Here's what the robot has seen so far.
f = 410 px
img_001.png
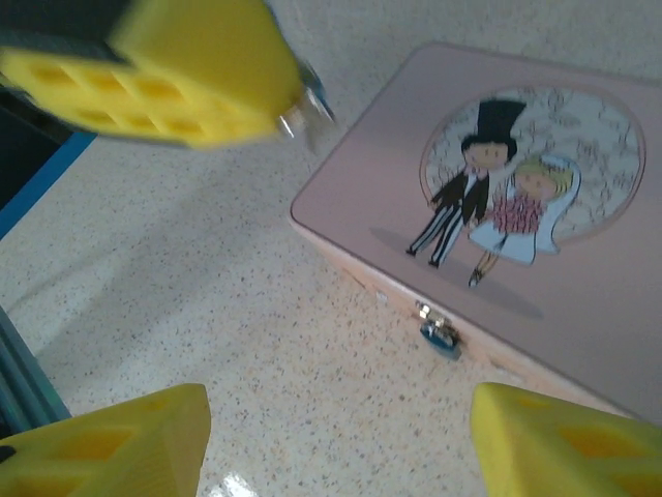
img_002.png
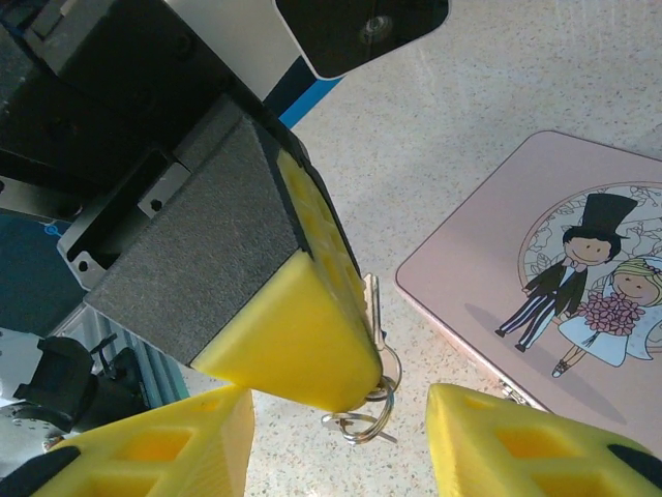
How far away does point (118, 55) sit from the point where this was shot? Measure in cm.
Point (118, 55) lies at roughly 8.0 centimetres from the camera.
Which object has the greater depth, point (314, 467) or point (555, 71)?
Between point (314, 467) and point (555, 71), the object deeper in the scene is point (555, 71).
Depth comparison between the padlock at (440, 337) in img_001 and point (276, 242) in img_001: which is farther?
Comparing point (276, 242) in img_001 and the padlock at (440, 337) in img_001, the more distant object is point (276, 242) in img_001.
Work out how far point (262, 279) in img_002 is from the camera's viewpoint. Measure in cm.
Along the camera's viewing axis, point (262, 279) in img_002 is 8.1 centimetres out.
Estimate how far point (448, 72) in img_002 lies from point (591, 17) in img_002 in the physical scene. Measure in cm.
Measured in 3D, the distance from point (591, 17) in img_002 to point (448, 72) in img_002 is 17.5 centimetres.
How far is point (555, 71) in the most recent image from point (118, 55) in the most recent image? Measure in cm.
Point (555, 71) in the most recent image and point (118, 55) in the most recent image sit about 52.4 centimetres from each other.
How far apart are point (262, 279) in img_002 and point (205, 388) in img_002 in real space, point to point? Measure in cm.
The Euclidean distance from point (262, 279) in img_002 to point (205, 388) in img_002 measures 43.4 centimetres.
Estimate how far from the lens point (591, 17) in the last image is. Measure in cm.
In camera coordinates, point (591, 17) in the last image has a depth of 49.0 centimetres.
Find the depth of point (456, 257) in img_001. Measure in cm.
Point (456, 257) in img_001 sits 22.1 centimetres from the camera.
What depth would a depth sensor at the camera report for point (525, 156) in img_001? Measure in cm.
From the lens, point (525, 156) in img_001 is about 23.3 centimetres away.
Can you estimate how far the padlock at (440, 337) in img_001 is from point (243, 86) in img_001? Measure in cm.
From point (243, 86) in img_001 to the padlock at (440, 337) in img_001 it is 19.3 centimetres.
